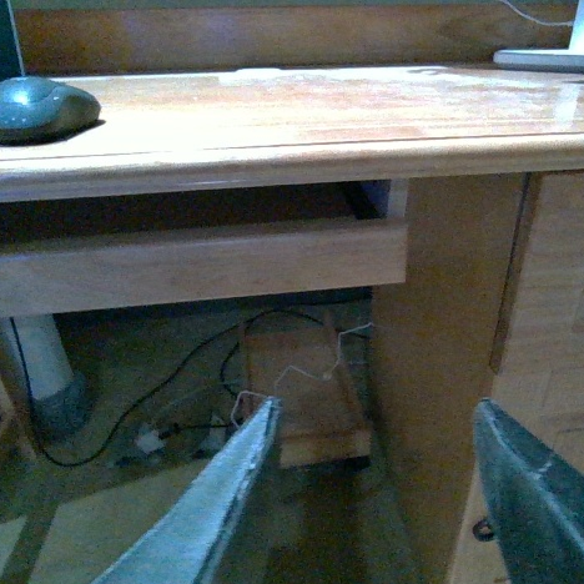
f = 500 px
Q1. Where along the depth axis is the mouse located at (26, 109), counting from the camera? Tell me briefly.
A1. Maybe 32.0 cm.

Q2. How far apart sideways are the gripper tips and the mouse located at (26, 109), and in what direction? Tell me briefly.
A2. 20.8 cm to the left, more or less.

